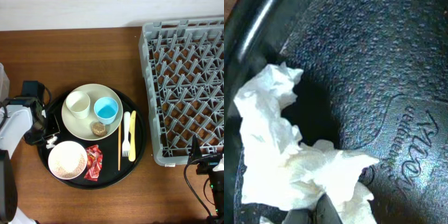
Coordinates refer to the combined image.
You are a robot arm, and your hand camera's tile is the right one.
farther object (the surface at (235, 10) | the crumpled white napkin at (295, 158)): crumpled white napkin at (295, 158)
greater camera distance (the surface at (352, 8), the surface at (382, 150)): surface at (382, 150)
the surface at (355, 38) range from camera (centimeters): 9.8
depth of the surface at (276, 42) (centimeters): 9.2
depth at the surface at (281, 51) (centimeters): 9.6
